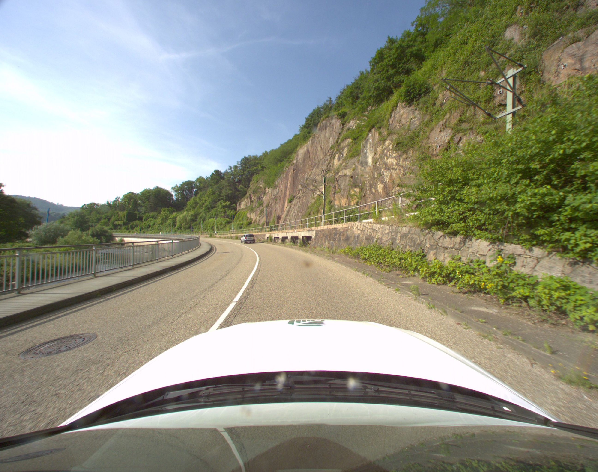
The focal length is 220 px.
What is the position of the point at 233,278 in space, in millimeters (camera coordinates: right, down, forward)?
(-2664, 1657, 8540)

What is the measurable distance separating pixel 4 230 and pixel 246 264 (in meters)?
58.9

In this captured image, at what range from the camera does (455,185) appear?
585 cm

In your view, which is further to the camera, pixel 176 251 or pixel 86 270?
pixel 176 251

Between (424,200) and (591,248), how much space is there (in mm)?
4408

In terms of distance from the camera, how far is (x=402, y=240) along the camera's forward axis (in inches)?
350

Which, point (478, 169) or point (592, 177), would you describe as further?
point (478, 169)

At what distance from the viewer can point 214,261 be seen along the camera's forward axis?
49.0 ft

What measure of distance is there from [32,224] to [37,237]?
60.6 feet

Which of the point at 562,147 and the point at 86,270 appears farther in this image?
the point at 86,270

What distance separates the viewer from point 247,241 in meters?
36.5

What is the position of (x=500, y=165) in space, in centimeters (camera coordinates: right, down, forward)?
(386, -134, 439)

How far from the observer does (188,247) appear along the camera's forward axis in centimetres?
2020

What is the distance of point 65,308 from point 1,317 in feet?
3.67

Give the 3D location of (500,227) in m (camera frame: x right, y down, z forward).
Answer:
(4.44, -0.15, 5.03)

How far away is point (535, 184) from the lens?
3.99 metres

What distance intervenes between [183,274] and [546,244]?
11.6 meters

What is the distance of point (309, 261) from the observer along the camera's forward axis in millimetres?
13138

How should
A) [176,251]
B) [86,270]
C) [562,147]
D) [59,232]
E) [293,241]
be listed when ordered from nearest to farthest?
[562,147], [86,270], [176,251], [293,241], [59,232]

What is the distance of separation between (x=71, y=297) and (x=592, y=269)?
35.5 ft

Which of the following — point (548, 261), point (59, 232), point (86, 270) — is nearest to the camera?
point (548, 261)

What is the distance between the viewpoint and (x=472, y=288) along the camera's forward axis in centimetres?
501

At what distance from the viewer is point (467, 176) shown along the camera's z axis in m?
5.49
